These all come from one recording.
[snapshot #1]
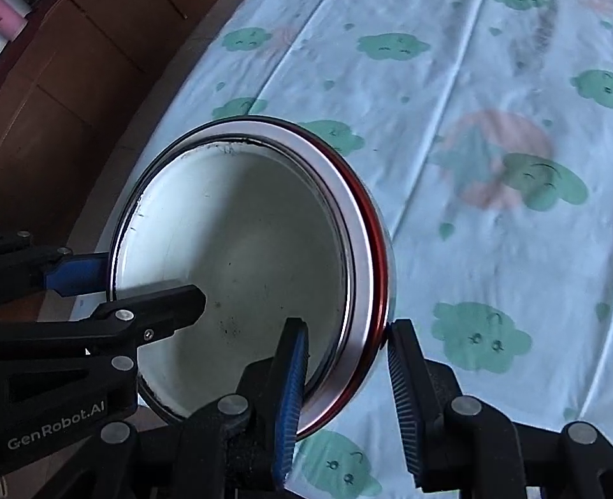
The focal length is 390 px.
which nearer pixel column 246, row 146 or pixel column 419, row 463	pixel column 419, row 463
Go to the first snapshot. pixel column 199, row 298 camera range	169mm
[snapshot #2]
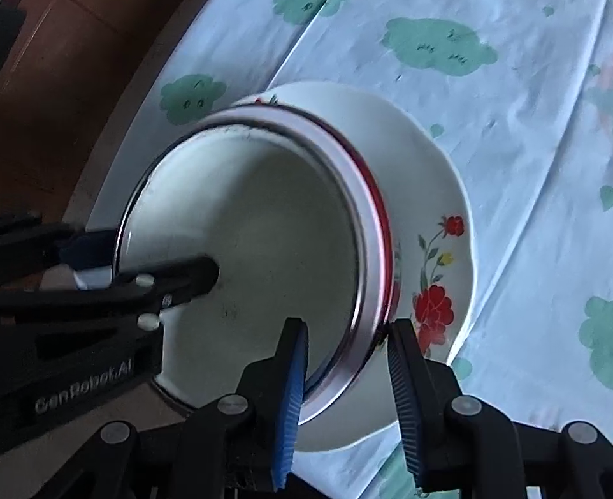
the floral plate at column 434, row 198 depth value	153mm
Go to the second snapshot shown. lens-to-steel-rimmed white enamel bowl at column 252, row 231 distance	171mm
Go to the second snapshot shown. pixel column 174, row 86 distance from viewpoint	290mm
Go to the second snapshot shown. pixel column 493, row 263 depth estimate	176mm
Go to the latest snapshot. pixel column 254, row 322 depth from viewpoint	171mm
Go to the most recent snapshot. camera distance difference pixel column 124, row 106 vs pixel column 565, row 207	1469mm
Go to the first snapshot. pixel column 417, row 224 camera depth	272mm
